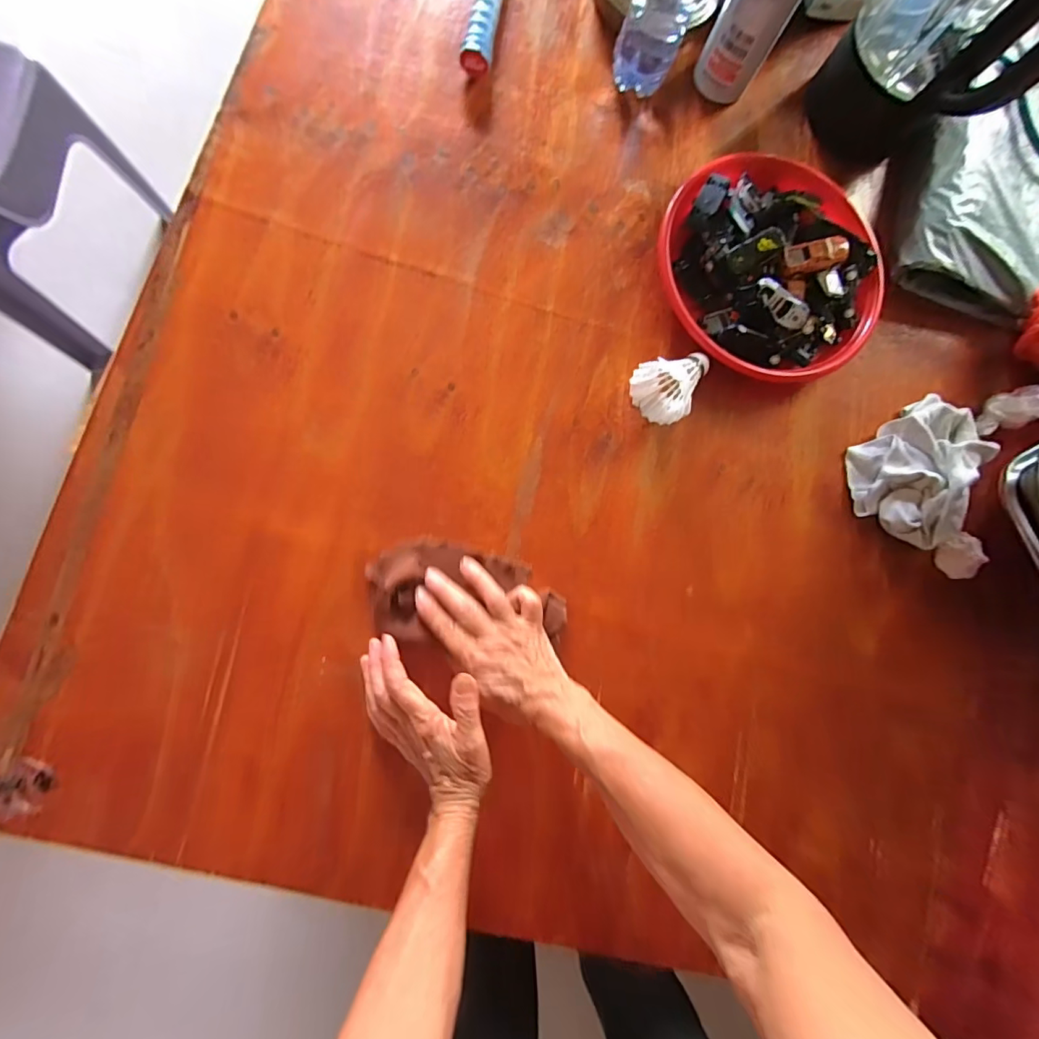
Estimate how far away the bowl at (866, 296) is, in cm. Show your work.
Endpoints: (767, 153), (767, 383)
Physical size ≈ 24.7 cm
Size in pixels = 383 - 153 = 230 px
Focal length ≈ 490 px
Distance from the camera = focal length · physical size / size in pixels = 490 · 24.7 / 230 = 52.6 cm
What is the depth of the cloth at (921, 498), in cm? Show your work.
Endpoints: (938, 395), (939, 569)
Physical size ≈ 18.6 cm
Size in pixels = √((939 - 938)² + (569 - 395)²) = 174 px
Distance from the camera = focal length · physical size / size in pixels = 490 · 18.6 / 174 = 52.4 cm
